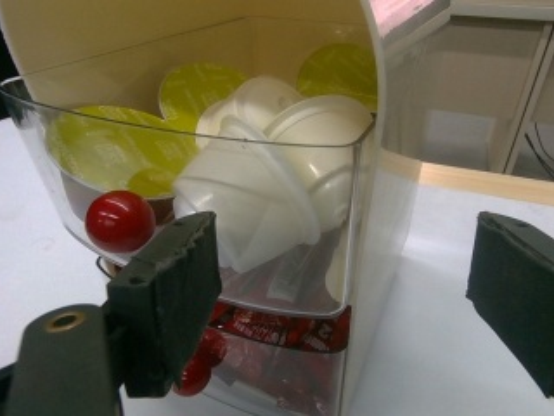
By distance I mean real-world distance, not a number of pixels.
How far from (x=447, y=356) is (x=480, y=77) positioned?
142.7 centimetres

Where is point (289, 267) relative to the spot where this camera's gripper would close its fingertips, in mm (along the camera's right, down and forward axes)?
(-15, 13, 10)

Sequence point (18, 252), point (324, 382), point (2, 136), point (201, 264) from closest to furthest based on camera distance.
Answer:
1. point (201, 264)
2. point (324, 382)
3. point (18, 252)
4. point (2, 136)

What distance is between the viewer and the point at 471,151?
180.5 cm

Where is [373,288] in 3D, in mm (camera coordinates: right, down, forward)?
(41, 34, 157)

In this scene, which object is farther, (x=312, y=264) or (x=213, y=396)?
(x=213, y=396)

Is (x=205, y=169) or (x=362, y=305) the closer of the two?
(x=205, y=169)

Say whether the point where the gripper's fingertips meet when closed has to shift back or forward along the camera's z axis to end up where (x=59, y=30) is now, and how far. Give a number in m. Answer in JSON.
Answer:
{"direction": "forward", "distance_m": 0.029}

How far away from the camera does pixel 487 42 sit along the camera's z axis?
4.165ft

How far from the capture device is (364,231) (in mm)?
105

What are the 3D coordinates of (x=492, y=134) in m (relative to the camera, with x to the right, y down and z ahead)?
(0.979, -0.335, 1.621)

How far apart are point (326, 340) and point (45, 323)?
92 mm

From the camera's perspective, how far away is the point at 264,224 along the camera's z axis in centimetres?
9.5

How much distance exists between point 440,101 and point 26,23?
1.552 m

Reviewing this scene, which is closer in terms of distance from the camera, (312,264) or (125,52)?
(312,264)

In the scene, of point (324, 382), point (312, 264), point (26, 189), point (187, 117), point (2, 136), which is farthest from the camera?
point (2, 136)

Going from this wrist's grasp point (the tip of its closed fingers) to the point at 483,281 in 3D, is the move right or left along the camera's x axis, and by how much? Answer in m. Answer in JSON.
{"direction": "right", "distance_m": 0.031}

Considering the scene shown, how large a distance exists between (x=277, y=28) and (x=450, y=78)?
1377 mm

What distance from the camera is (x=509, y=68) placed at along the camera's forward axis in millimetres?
1285

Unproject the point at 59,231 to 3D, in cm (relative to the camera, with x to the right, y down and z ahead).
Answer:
(-18.3, 2.0, 33.5)

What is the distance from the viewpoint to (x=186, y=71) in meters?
0.192

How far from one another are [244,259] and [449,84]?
1542mm

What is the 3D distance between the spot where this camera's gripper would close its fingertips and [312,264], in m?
0.015

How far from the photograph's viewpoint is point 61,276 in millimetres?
290

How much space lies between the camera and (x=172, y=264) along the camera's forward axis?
2.82 inches

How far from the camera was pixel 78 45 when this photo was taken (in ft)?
0.486

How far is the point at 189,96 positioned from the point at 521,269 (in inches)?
6.33
